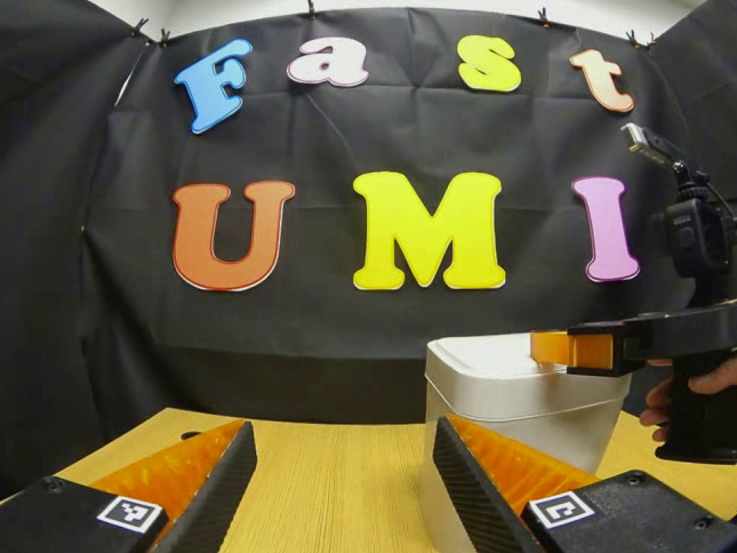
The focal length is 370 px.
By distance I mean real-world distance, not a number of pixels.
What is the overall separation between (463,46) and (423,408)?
1.043m

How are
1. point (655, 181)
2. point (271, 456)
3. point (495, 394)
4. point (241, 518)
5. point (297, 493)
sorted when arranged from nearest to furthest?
point (495, 394)
point (241, 518)
point (297, 493)
point (271, 456)
point (655, 181)

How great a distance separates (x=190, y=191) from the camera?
2.491 feet

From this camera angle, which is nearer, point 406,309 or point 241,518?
point 241,518

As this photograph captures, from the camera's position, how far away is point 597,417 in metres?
0.262

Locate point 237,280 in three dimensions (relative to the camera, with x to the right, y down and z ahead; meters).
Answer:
(-0.284, 0.010, 0.754)

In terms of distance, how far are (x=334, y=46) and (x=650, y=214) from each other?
3.188ft

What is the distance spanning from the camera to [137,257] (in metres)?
0.708

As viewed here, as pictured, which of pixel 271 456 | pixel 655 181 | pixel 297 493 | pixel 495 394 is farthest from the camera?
pixel 655 181

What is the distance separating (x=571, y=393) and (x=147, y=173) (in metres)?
0.933

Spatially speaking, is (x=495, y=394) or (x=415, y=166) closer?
(x=495, y=394)

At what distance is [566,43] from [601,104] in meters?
0.265

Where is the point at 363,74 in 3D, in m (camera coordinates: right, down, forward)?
(-0.005, -0.580, 0.796)

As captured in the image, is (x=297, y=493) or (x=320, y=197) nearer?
(x=297, y=493)

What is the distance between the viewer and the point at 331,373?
73.6cm

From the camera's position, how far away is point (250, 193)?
771 mm

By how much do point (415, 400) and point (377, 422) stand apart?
0.098 m

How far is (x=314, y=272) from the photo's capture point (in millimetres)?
766

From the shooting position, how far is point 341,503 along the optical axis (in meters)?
0.424

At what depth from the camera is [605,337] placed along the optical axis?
0.213 m

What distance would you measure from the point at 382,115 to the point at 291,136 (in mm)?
220

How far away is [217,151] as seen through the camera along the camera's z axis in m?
0.770

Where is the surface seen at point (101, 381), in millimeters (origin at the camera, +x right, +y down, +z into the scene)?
(-638, 291, 671)
